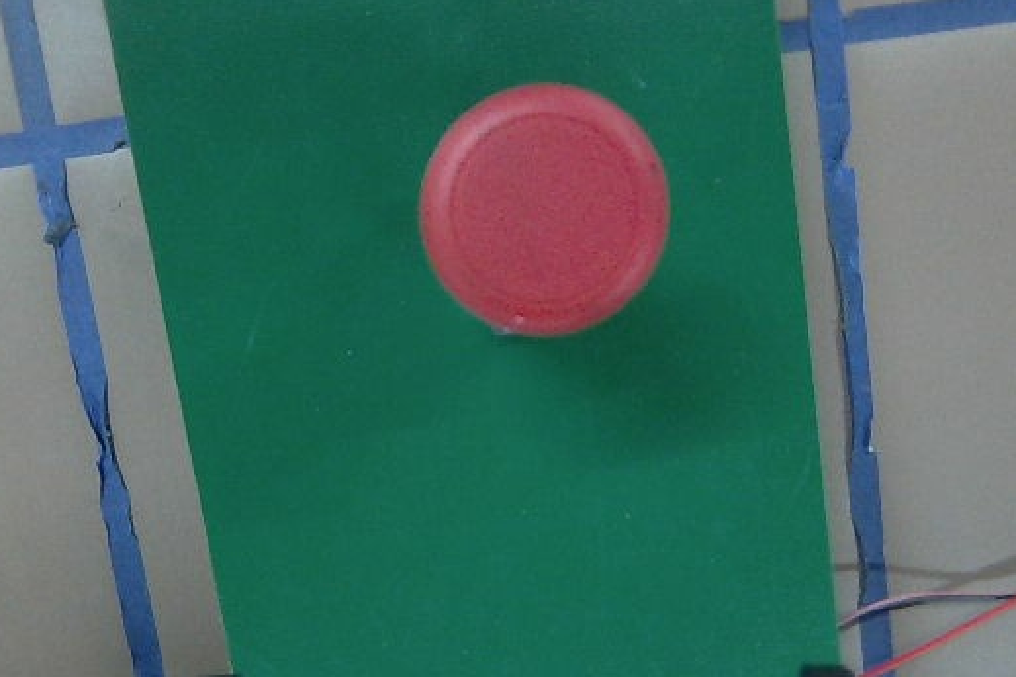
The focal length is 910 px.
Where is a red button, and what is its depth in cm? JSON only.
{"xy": [547, 202], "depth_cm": 17.3}
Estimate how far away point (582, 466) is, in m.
0.22
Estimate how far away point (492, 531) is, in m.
0.22
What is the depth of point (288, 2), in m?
0.20
